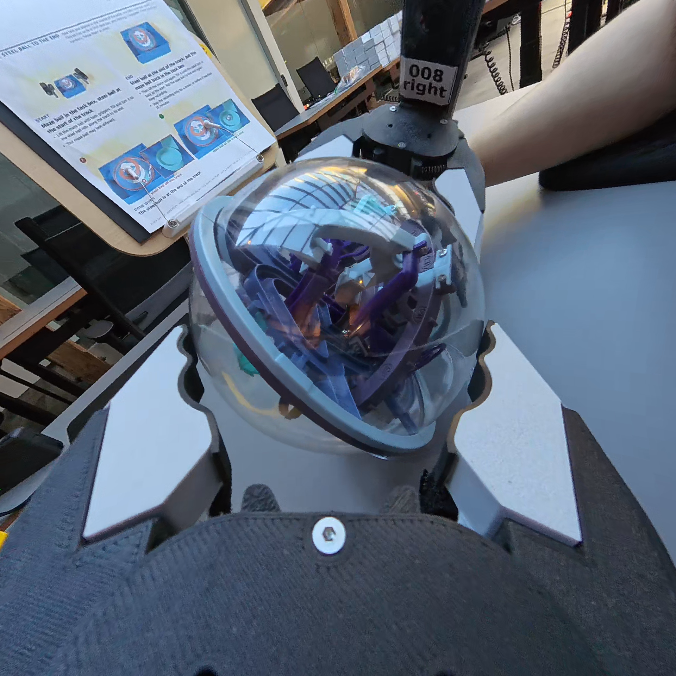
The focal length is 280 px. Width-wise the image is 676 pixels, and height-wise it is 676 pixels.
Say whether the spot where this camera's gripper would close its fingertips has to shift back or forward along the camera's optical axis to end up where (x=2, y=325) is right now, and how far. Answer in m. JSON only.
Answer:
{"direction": "forward", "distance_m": 1.415}

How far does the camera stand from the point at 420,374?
11.2 centimetres

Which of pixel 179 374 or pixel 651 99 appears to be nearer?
pixel 179 374

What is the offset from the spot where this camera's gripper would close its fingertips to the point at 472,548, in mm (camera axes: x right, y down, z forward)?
(24, 50, -104)

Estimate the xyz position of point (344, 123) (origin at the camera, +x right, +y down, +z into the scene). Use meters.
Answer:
(0.005, -0.167, 0.221)

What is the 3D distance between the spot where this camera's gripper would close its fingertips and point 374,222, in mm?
53

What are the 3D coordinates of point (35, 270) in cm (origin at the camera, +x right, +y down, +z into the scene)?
(-325.5, -72.2, 305.4)

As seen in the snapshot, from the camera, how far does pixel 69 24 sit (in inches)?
14.63

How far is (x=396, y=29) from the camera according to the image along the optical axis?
2.657 metres

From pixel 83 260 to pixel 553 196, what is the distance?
1.281m

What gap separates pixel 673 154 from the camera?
0.245 meters

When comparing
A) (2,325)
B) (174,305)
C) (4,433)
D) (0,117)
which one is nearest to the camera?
(0,117)

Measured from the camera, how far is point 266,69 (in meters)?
4.321

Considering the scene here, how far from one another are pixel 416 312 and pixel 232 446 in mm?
233

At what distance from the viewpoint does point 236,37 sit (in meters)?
3.955

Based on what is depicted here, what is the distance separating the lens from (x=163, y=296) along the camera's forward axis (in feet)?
4.025

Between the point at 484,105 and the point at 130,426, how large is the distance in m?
0.813

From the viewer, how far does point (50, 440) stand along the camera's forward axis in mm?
392

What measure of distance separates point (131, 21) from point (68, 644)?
0.669 meters

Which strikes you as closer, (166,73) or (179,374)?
(179,374)

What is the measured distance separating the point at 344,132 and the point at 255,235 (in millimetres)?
164

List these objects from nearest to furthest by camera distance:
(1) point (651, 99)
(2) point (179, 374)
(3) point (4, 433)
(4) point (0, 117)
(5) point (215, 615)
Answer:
1. (5) point (215, 615)
2. (2) point (179, 374)
3. (1) point (651, 99)
4. (4) point (0, 117)
5. (3) point (4, 433)

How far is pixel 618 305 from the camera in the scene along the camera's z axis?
19.9 centimetres

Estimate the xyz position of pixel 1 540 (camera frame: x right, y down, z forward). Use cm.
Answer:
(-24.9, 15.0, 21.1)

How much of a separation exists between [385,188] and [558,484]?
0.390 ft

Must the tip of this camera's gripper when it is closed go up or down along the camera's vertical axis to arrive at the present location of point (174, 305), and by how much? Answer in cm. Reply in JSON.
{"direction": "up", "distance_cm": 13.2}

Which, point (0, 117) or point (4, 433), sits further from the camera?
point (4, 433)
